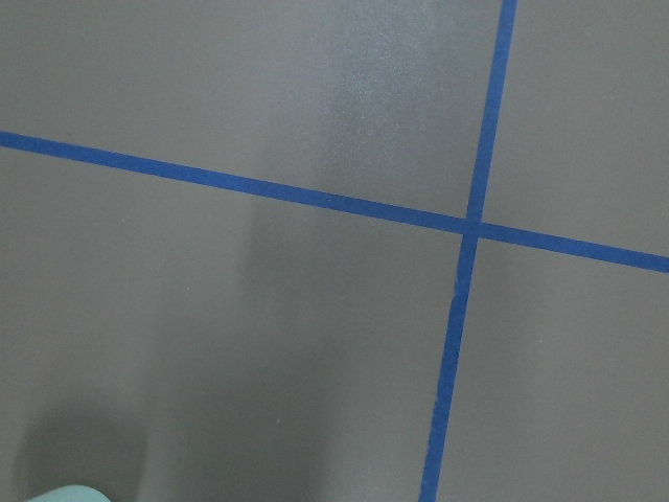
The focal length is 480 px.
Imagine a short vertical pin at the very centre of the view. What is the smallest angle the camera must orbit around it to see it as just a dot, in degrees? ~6°
